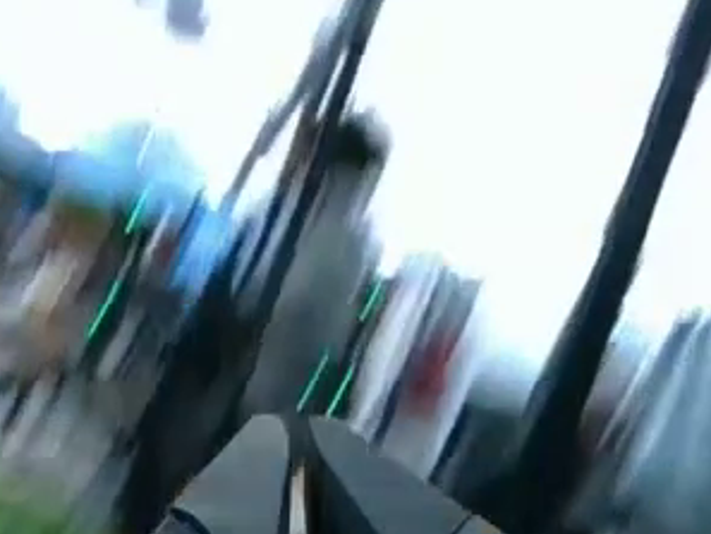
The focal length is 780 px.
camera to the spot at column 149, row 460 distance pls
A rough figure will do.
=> 0.72 m
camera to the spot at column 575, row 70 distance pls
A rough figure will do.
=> 3.60 m
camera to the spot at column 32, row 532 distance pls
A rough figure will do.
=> 0.59 m
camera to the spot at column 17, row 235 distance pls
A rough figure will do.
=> 3.80 m
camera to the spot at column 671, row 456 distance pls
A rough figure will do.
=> 3.15 m
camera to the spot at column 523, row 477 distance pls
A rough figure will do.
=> 0.79 m
